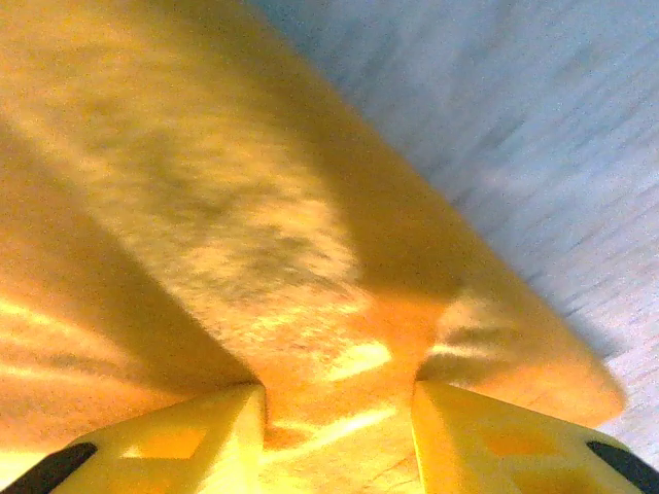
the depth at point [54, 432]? 9.2 cm
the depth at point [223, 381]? 8.7 cm
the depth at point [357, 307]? 7.6 cm
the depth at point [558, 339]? 9.4 cm
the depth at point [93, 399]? 8.6 cm
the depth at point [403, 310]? 7.9 cm
